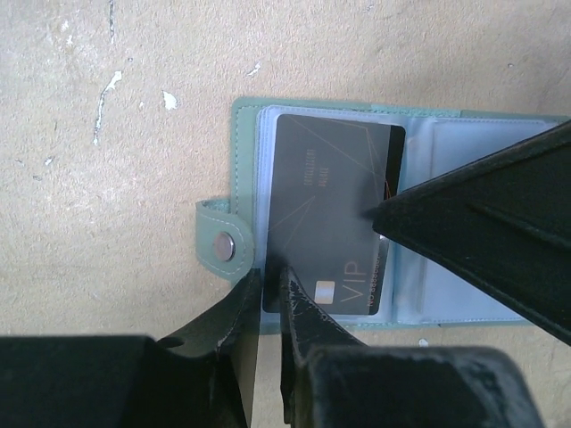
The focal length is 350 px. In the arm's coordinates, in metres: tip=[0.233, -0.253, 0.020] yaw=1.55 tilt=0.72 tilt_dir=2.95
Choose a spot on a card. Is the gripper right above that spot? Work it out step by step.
Card: at (326, 205)
Going straight down, the gripper lands at: (268, 269)
Offset right in the image ≈ 0.023 m
Offset up in the image ≈ 0.029 m
Image right, in the arm's axes = (cos(yaw), sin(yaw)) = (cos(1.55), sin(1.55)) = (0.021, 1.000)
Image up, in the arm's axes = (-sin(yaw), cos(yaw)) = (-1.000, 0.021)
Move = offset right × image right + offset up × image up = 0.023 × (0.021, 1.000) + 0.029 × (-1.000, 0.021) = (-0.029, 0.024) m
New position = tip + move = (0.233, -0.253) + (-0.029, 0.024) = (0.204, -0.229) m
Length of the move = √((-0.029)² + 0.024²) = 0.038 m
Lined up (within 0.02 m)? 0.038 ≥ 0.02, so no
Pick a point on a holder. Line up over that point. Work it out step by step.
Holder: at (446, 143)
Going straight down, the gripper lands at: (268, 269)
Offset right in the image ≈ 0.078 m
Offset up in the image ≈ 0.057 m
Image right, in the arm's axes = (cos(yaw), sin(yaw)) = (cos(1.55), sin(1.55)) = (0.021, 1.000)
Image up, in the arm's axes = (-sin(yaw), cos(yaw)) = (-1.000, 0.021)
Move = offset right × image right + offset up × image up = 0.078 × (0.021, 1.000) + 0.057 × (-1.000, 0.021) = (-0.055, 0.079) m
New position = tip + move = (0.233, -0.253) + (-0.055, 0.079) = (0.178, -0.174) m
Length of the move = √((-0.055)² + 0.079²) = 0.096 m
Lined up before moving (within 0.02 m)? 0.096 ≥ 0.02, so no
